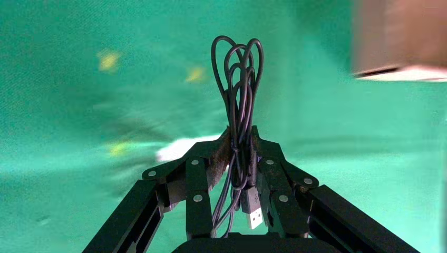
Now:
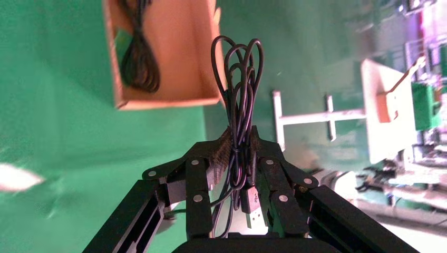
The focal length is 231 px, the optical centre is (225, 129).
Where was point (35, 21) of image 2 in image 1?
out of view
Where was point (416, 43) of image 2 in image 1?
out of view
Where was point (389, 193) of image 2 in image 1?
out of view
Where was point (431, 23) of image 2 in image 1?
out of view
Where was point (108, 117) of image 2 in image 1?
[341, 83]
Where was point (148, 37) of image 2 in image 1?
out of view
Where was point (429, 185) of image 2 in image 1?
out of view
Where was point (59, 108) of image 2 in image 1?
[291, 64]
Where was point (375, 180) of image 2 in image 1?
out of view
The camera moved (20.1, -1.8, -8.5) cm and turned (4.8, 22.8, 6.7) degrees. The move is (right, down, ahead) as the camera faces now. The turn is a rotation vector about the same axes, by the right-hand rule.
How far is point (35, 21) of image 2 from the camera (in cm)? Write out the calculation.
Same point in image 1: out of view, so can't triangulate
Depth: about 31.3 cm
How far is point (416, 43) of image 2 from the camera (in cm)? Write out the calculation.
Same point in image 1: out of view, so can't triangulate
Depth: about 451.9 cm
